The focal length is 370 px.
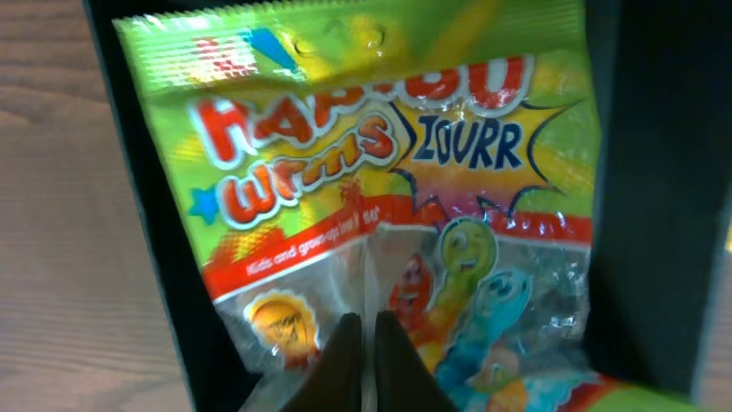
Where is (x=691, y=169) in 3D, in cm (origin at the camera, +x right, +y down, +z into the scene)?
(11.6, -1.2, 12.9)

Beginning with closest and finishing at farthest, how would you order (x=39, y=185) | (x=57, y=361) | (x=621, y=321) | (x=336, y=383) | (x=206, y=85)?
(x=336, y=383)
(x=206, y=85)
(x=621, y=321)
(x=39, y=185)
(x=57, y=361)

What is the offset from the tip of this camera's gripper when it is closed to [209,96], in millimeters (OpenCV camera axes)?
(-53, -72, 34)

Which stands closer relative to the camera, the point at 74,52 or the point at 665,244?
the point at 665,244

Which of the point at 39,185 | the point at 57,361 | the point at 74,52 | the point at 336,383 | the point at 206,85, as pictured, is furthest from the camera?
the point at 57,361

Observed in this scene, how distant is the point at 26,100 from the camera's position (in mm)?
215

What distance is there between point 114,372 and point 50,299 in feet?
0.227

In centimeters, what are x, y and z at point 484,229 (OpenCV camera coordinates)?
(5.6, 1.1, 17.0)

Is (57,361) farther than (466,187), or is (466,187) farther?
(57,361)

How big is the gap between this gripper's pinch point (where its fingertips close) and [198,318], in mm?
98

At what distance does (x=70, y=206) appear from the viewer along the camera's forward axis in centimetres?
23.3

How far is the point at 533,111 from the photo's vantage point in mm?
165

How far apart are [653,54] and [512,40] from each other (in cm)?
5.4

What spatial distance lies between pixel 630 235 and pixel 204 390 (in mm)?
201

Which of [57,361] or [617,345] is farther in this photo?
[57,361]

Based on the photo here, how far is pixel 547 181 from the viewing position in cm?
17.0

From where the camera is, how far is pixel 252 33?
0.126 m

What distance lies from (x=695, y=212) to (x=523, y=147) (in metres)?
0.065

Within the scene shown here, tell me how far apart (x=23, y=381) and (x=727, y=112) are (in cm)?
44.7

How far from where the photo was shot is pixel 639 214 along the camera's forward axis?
6.19 inches

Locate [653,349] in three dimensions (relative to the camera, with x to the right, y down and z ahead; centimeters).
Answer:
(11.8, 5.9, 14.9)

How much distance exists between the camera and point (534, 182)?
0.170 meters

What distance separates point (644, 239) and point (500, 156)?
2.69 inches

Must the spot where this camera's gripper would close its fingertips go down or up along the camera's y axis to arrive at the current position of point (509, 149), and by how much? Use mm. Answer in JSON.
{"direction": "up", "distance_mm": 60}

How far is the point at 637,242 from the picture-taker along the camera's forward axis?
6.23 inches

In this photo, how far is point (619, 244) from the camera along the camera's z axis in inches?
6.72

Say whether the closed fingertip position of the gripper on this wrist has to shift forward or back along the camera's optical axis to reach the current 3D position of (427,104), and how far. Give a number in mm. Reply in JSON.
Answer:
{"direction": "forward", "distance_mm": 67}
